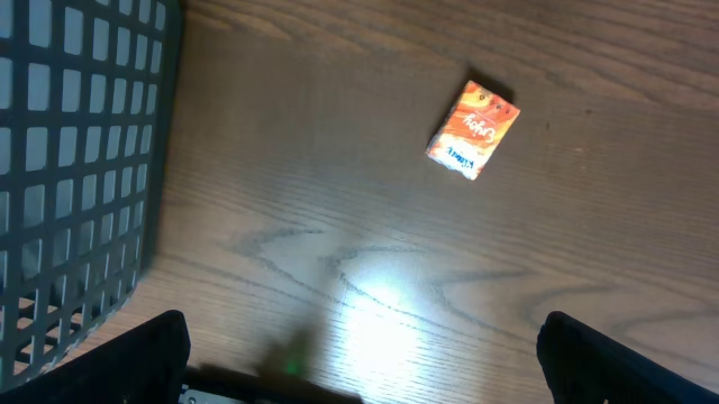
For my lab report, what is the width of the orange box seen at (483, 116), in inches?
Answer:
Roughly 1.9 inches.
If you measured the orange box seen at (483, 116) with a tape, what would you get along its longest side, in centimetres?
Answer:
Roughly 7.3 centimetres.
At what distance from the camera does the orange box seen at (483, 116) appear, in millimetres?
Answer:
Roughly 314 millimetres.
